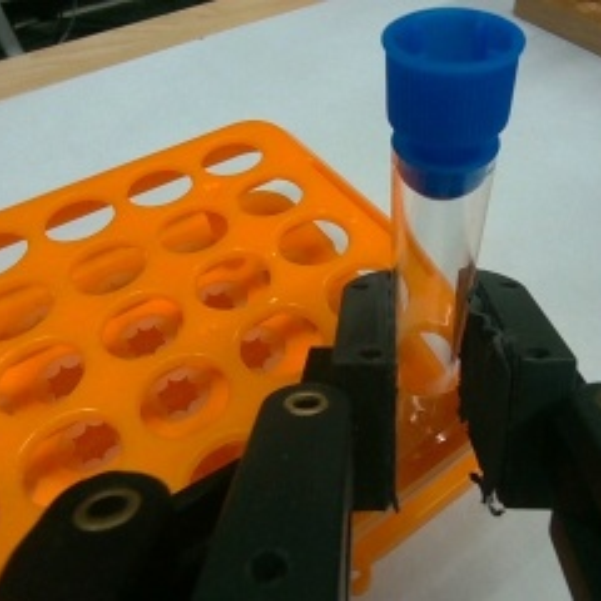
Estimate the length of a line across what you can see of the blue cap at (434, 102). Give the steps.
Physical span ≈ 1.3 cm
Endpoints: (386, 102), (509, 102)
Span in pixels = 509 - 386 = 123 px
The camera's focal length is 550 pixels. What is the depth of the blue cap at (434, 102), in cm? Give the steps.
Depth = focal length × physical span / span in pixels = 550 × 1.3 / 123 = 5.8 cm
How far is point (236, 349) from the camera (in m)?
0.117
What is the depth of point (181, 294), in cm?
12.6
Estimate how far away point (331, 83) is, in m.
0.284
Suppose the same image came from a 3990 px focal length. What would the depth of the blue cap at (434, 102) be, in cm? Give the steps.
Depth = focal length × physical span / span in pixels = 3990 × 1.3 / 123 = 42.2 cm
